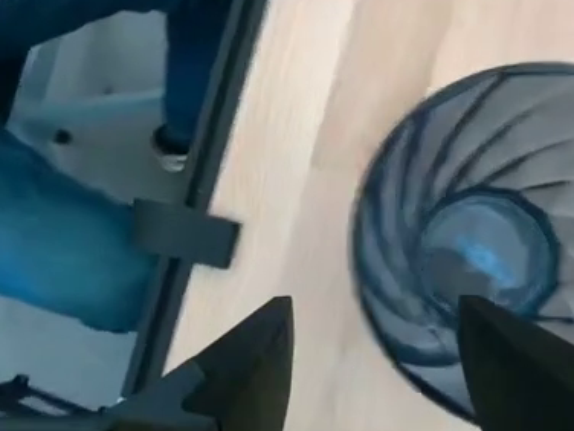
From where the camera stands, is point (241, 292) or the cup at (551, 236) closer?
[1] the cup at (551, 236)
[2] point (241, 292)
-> 1
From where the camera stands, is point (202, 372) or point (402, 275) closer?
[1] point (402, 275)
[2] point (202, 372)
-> 2
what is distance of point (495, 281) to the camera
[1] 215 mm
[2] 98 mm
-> 1
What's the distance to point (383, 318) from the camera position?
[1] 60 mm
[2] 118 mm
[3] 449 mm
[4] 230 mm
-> 4
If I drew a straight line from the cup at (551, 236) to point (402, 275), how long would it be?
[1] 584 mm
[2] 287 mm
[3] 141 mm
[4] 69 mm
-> 4
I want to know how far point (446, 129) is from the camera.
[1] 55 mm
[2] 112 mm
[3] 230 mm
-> 3
